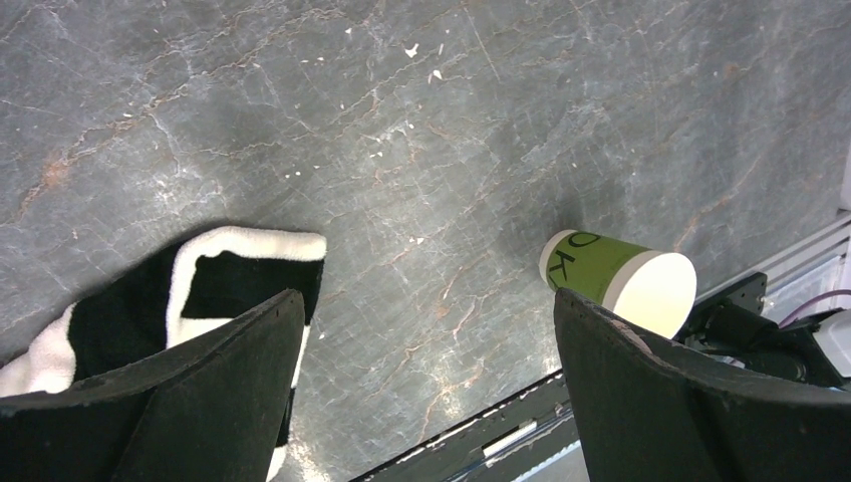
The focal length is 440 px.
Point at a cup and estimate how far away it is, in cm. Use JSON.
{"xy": [636, 280], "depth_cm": 31.8}
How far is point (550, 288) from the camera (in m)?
0.436
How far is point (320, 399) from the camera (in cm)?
36.7
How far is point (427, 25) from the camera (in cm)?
30.7
